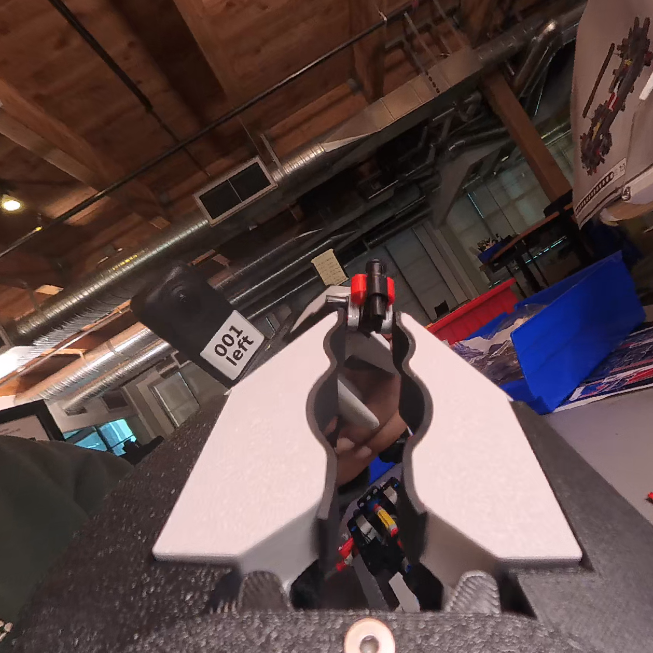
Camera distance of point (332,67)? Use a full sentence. Measured from the camera, point (332,67) is 4.2 metres away.
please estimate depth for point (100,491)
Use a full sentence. Point (100,491) sits 0.4 metres from the camera.
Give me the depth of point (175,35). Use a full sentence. Along the camera's viewing axis, point (175,35) is 3.2 metres out.
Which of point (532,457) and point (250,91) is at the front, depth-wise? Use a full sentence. Looking at point (532,457) and point (250,91), the camera sits closer to point (532,457).
